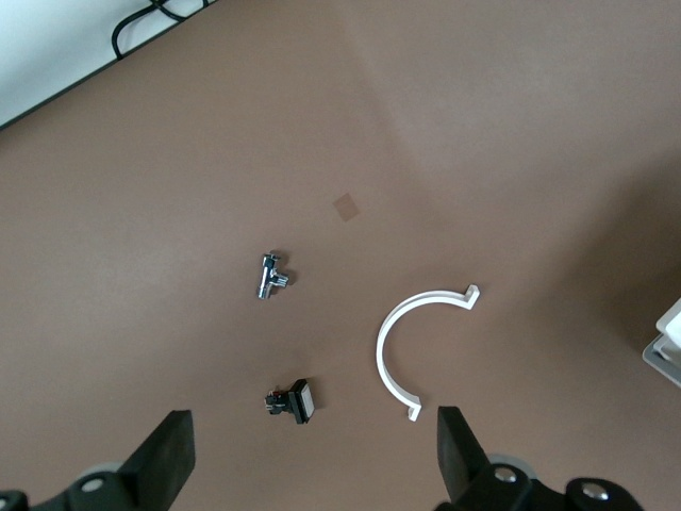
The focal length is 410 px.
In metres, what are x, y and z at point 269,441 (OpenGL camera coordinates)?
(-0.107, -0.263, -0.595)

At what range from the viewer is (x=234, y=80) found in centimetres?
50.0

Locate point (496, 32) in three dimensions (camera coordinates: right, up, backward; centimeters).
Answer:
(17.5, 26.2, -47.0)

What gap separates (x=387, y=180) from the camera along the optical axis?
1.678 ft

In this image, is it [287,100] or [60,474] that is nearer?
[287,100]

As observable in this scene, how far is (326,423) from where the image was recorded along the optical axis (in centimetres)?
58.3

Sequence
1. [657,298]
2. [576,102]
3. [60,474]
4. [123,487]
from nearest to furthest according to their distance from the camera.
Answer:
[123,487]
[576,102]
[657,298]
[60,474]

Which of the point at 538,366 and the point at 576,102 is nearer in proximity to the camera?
the point at 576,102

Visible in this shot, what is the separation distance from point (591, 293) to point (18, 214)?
762 mm

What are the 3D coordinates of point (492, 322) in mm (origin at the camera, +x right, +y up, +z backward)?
(194, -81, -538)

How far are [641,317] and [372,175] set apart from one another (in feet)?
1.274

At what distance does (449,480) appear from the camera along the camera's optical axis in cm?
13.3

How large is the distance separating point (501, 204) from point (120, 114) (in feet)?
1.611

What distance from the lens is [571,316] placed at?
1.736ft

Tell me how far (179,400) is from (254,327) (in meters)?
0.164

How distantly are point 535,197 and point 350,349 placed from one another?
30.6 cm

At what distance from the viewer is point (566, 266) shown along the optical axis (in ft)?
1.696

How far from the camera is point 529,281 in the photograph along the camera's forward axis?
0.524 meters

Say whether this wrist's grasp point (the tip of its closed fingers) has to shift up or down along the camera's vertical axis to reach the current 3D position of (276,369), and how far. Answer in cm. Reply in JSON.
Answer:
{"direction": "down", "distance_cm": 9.0}

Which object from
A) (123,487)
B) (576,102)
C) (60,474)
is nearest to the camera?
(123,487)

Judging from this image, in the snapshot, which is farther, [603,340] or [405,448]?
[405,448]

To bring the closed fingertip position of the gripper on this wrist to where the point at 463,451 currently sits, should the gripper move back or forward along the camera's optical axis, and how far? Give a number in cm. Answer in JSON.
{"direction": "back", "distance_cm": 4.8}

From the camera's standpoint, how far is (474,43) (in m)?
0.474

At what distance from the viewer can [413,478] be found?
0.591 meters

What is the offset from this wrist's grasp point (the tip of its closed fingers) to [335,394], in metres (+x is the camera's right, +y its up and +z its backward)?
(-0.001, -0.125, -0.409)

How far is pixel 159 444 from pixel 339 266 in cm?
41.9

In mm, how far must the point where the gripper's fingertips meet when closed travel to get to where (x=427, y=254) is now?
386
